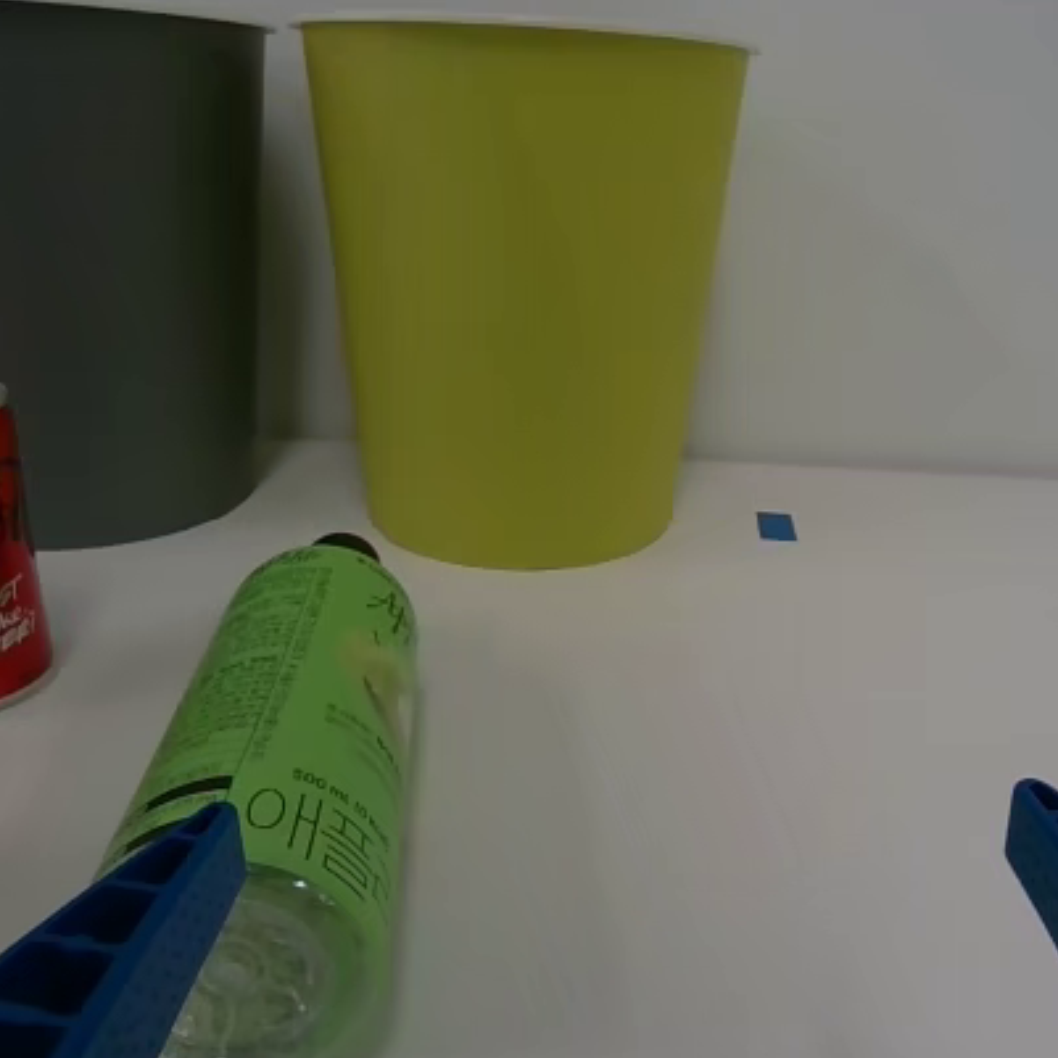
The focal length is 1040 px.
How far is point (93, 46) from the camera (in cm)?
39.2
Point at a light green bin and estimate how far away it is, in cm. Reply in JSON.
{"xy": [521, 299], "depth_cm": 42.4}
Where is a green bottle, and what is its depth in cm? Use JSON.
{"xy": [286, 800], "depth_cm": 21.9}
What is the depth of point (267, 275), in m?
0.598
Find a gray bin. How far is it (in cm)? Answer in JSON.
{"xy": [114, 310], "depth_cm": 44.2}
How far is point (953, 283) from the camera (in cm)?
60.9
